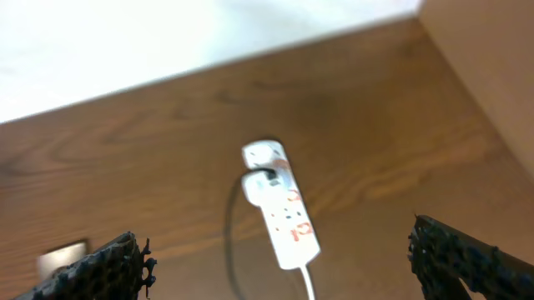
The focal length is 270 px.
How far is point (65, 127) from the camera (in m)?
0.533
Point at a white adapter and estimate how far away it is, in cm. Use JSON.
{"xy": [271, 192], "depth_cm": 40.5}
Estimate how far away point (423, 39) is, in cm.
57.3
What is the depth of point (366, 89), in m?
0.533
